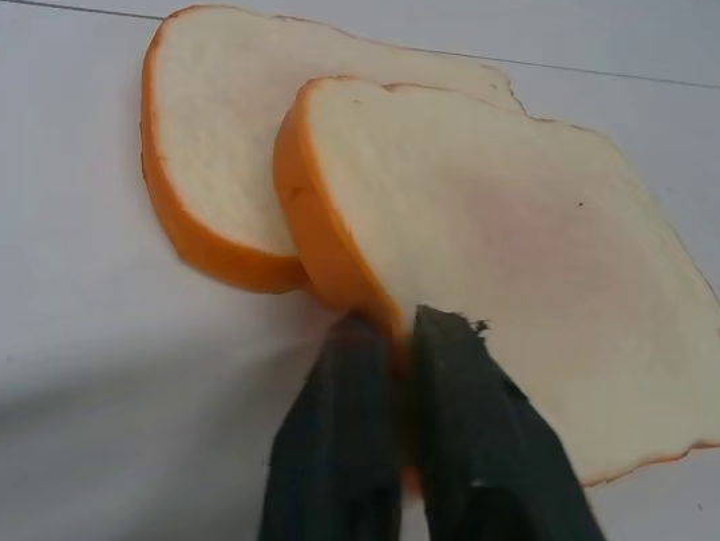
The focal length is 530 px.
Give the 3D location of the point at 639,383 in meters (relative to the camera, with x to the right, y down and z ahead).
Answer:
(0.066, 0.027, 0.125)

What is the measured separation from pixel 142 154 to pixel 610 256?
0.12 metres

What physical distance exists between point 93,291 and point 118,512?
4.3 cm

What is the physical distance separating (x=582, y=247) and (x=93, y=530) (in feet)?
0.42

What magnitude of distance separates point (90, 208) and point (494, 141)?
0.10m

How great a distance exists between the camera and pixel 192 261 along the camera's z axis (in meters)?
0.11

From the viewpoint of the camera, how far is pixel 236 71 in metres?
0.13

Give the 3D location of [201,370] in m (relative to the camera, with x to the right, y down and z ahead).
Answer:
(-0.031, 0.020, 0.104)

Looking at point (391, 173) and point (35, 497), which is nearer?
point (35, 497)

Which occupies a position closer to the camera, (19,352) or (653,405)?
(19,352)

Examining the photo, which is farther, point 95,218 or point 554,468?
point 95,218

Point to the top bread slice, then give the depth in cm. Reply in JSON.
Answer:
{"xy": [509, 247], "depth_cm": 12.4}

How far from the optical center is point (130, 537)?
0.09 meters

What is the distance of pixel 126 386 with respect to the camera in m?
0.10

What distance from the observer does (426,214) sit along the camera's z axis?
0.365ft

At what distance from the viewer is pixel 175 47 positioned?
124 mm

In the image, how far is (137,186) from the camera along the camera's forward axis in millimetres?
121

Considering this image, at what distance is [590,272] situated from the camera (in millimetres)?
136
